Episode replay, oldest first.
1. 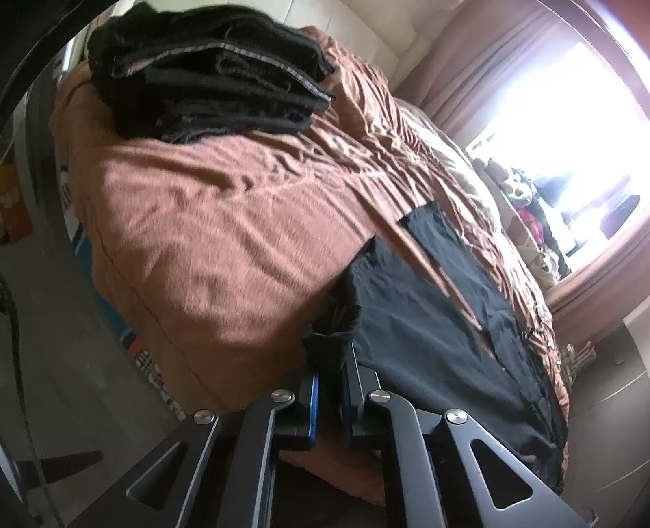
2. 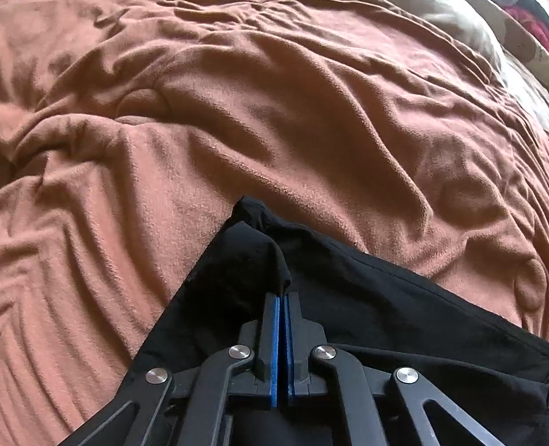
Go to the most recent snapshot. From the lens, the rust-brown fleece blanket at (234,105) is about 0.174 m away.
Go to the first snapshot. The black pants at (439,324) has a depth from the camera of 0.256 m.
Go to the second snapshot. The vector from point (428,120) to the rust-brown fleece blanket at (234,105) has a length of 0.160 m.
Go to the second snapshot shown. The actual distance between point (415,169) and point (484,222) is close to 0.082 m.
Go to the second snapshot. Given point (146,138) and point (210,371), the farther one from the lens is point (146,138).
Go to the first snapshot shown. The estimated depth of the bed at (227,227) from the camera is 0.168 m.
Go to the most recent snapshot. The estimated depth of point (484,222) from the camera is 0.169 m.
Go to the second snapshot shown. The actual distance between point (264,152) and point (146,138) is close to 0.084 m.
